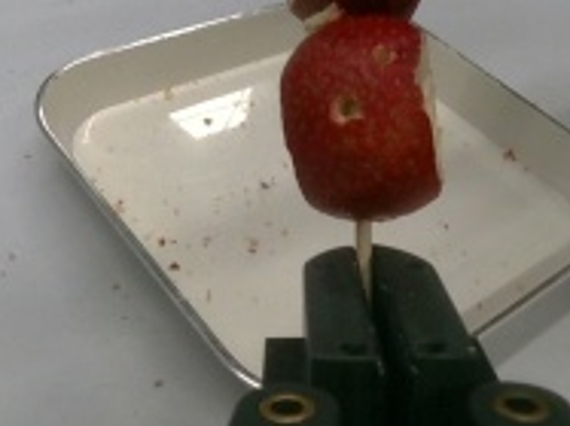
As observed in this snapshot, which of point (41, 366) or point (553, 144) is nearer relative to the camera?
point (41, 366)

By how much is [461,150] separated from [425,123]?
159 mm

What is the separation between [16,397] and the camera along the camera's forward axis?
0.154m

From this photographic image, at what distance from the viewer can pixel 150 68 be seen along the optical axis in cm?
23.6

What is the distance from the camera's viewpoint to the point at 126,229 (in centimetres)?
17.1

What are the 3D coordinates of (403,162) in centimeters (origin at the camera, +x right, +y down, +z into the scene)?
(1.5, -0.6, 8.6)

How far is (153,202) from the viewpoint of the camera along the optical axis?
0.201 meters

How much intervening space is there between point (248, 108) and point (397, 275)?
0.156m

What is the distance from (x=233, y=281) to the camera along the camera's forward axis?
183 millimetres

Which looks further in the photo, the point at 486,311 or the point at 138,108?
the point at 138,108

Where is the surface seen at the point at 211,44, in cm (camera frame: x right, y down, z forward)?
(-2.7, -6.2, 24.8)

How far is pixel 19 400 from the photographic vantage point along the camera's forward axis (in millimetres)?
153

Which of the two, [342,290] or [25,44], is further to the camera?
[25,44]

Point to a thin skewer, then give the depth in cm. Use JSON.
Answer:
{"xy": [364, 247], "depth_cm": 9.7}

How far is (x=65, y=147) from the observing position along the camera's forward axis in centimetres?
19.1

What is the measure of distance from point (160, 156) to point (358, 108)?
140 millimetres

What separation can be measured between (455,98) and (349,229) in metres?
0.084

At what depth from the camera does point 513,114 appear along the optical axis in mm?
240
